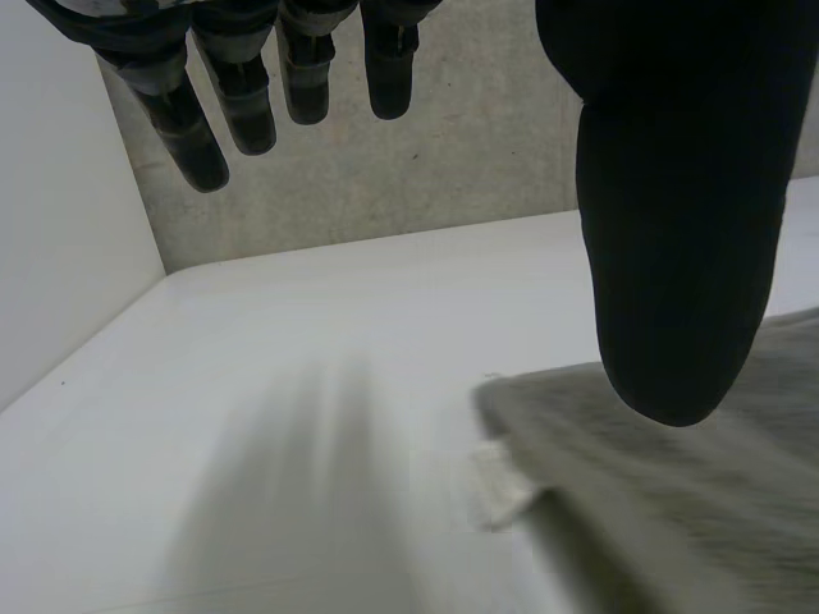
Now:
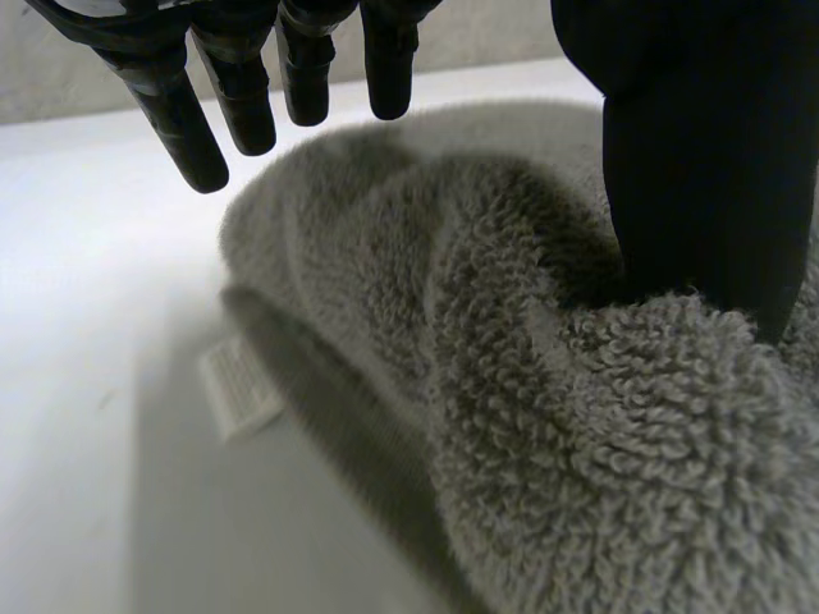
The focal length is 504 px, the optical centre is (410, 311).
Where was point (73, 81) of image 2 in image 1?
[433, 203]
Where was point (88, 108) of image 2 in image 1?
[438, 223]
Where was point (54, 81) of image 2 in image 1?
[420, 203]
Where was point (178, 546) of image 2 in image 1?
out of view
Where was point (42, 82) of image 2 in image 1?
[412, 205]
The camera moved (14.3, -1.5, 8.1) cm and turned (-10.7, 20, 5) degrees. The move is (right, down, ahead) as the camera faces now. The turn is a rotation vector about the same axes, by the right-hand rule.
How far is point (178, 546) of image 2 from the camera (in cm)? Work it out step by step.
Same point in image 1: out of view, so can't triangulate
Depth: about 12.7 cm
